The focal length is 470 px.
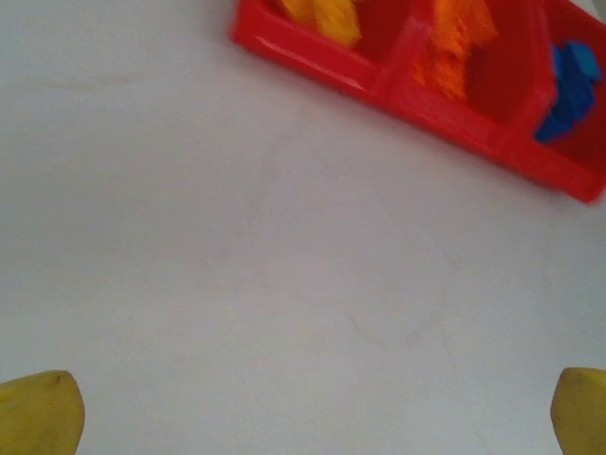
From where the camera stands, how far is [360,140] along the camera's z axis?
373 millimetres

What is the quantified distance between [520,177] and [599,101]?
0.113 meters

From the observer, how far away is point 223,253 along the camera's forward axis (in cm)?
29.3

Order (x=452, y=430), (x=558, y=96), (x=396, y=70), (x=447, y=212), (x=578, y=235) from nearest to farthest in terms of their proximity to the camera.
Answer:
1. (x=452, y=430)
2. (x=396, y=70)
3. (x=447, y=212)
4. (x=558, y=96)
5. (x=578, y=235)

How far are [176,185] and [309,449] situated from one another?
177 millimetres

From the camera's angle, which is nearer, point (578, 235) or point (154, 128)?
point (154, 128)

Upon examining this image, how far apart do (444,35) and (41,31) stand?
0.310 meters

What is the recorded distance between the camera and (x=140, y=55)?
31.4cm

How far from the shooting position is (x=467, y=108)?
373mm

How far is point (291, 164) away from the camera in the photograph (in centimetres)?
33.7

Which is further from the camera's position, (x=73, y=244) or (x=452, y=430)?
(x=452, y=430)

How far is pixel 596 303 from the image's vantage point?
0.433 metres

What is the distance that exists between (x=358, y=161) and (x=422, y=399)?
6.96 inches

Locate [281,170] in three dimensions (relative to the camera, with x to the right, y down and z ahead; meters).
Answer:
(-0.015, -0.040, 0.332)

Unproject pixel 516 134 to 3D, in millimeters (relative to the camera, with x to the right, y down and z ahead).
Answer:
(176, -77, 384)

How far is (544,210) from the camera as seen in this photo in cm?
44.6

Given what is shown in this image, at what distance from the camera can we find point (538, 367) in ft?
1.230

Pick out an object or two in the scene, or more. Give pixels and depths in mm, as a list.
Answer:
- table (224, 231): 298 mm
